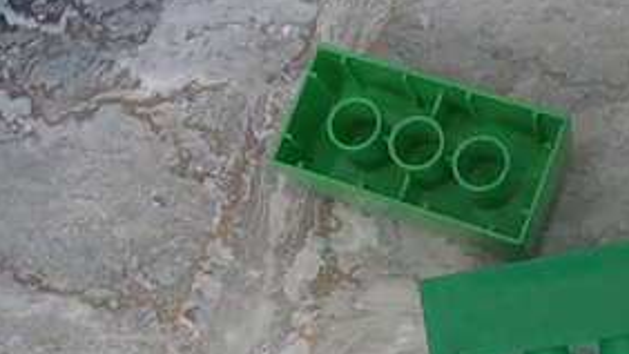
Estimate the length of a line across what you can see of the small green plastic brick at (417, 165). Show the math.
Real size ≈ 3.4 cm
Endpoints: (400, 219), (446, 82)
Apparent size = sqrt((446 - 400)^2 + (219 - 82)^2) = 145 px
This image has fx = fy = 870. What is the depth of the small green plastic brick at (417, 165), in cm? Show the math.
Distance = focal length * real size / apparent size = 870 * 3.4 / 145 = 20.4 cm
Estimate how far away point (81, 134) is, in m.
0.243
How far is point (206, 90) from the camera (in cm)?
23.8
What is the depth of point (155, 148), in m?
0.238
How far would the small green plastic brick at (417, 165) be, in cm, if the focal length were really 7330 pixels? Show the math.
Distance = focal length * real size / apparent size = 7330 * 3.4 / 145 = 171.9 cm
